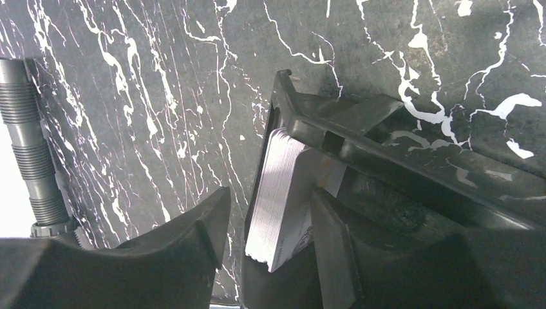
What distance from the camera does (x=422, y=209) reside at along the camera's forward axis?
15.7cm

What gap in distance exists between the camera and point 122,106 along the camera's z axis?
30.6 cm

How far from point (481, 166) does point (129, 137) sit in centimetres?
32.3

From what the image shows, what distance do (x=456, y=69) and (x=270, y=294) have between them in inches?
5.70

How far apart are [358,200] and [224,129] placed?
11.8cm

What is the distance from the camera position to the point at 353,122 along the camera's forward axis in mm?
109

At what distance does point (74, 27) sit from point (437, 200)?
39.3cm

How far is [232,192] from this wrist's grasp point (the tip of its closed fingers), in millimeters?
103

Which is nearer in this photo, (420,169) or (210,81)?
(420,169)

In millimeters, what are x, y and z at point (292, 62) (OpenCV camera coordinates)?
(12, -60, 175)

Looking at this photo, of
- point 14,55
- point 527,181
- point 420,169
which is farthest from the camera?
point 14,55

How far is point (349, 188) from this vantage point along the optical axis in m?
0.179

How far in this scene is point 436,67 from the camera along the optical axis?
5.26 inches

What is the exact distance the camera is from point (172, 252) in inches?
2.62

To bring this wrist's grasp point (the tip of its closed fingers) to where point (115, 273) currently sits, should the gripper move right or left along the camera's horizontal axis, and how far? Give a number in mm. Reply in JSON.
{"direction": "left", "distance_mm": 24}

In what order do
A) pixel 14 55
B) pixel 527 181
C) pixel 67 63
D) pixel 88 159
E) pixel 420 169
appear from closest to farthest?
pixel 420 169, pixel 527 181, pixel 67 63, pixel 88 159, pixel 14 55

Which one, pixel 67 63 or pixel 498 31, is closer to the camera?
pixel 498 31

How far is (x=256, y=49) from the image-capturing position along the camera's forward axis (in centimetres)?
18.7

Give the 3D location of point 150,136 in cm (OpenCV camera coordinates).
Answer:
(-13.0, -2.2, 29.3)

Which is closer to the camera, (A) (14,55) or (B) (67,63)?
(B) (67,63)

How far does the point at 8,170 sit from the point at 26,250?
0.714m

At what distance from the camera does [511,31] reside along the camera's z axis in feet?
0.378

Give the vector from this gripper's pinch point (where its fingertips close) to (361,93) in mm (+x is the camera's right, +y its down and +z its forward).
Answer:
(52, -55, 8)

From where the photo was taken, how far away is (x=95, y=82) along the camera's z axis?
324 mm

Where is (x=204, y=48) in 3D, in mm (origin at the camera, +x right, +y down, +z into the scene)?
(-53, -83, 213)

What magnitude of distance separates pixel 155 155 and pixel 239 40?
6.62 inches

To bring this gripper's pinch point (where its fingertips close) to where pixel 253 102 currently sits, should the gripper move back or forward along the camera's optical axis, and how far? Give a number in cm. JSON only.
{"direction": "forward", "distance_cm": 5.3}
